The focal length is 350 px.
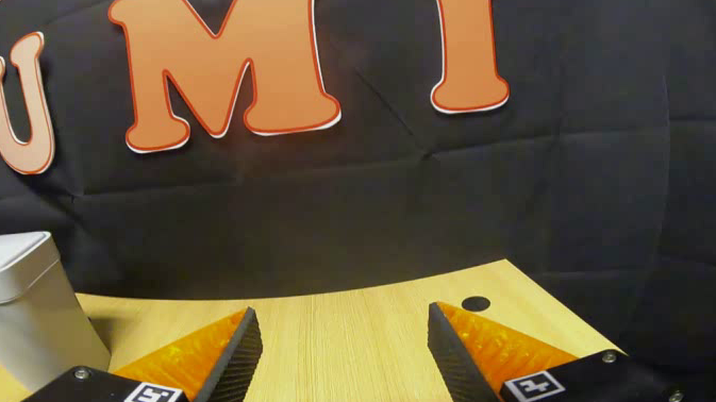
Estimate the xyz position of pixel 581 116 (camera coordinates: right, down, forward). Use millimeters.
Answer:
(578, -221, 717)

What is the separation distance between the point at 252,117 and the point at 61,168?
1.414 feet

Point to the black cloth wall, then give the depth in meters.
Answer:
[394, 195], 0.690 meters

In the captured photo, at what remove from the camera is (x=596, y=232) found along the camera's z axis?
2.920ft

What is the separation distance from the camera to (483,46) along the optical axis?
59.7 cm

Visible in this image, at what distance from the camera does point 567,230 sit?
0.856m

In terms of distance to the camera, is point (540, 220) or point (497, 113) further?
point (540, 220)

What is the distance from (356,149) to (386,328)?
406mm

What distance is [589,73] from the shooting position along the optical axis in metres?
0.676

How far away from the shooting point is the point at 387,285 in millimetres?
793

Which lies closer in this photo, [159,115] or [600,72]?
[159,115]

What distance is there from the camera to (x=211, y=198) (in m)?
0.613

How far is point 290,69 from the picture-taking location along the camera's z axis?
54.2 centimetres

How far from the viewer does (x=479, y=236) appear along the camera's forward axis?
31.06 inches

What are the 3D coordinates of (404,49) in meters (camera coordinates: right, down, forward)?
(0.092, -0.314, 0.571)

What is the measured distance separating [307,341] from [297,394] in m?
0.147

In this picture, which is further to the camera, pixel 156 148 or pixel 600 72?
pixel 600 72

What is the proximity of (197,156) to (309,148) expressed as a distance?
0.690ft
